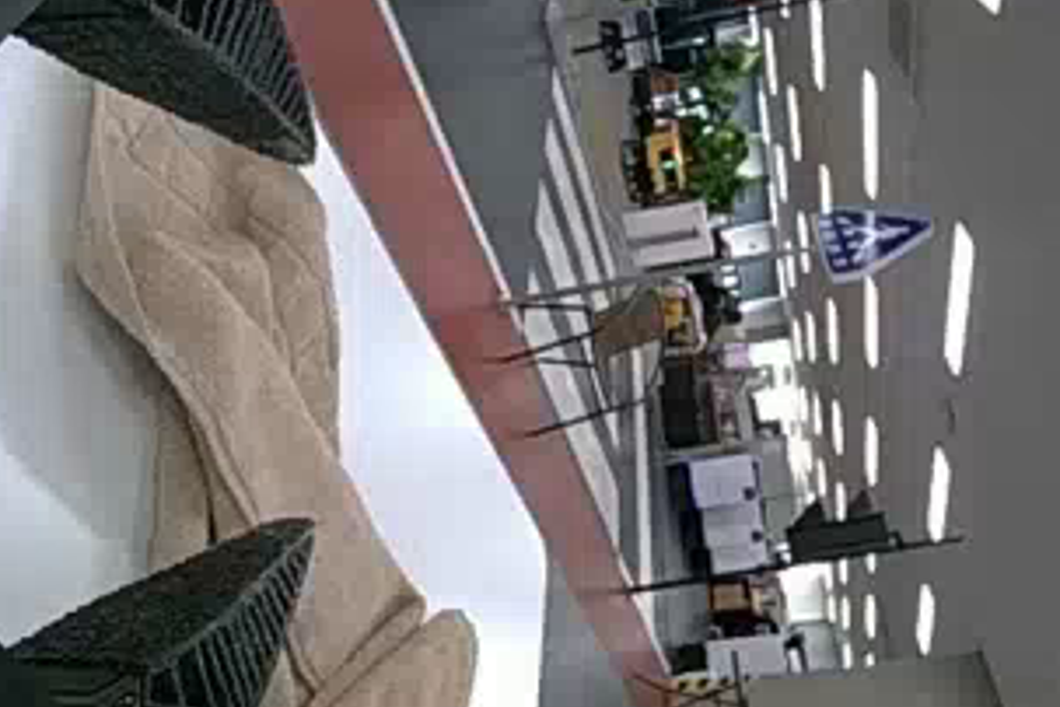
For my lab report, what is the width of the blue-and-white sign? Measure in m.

0.4 m

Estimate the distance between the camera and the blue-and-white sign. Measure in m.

3.3 m

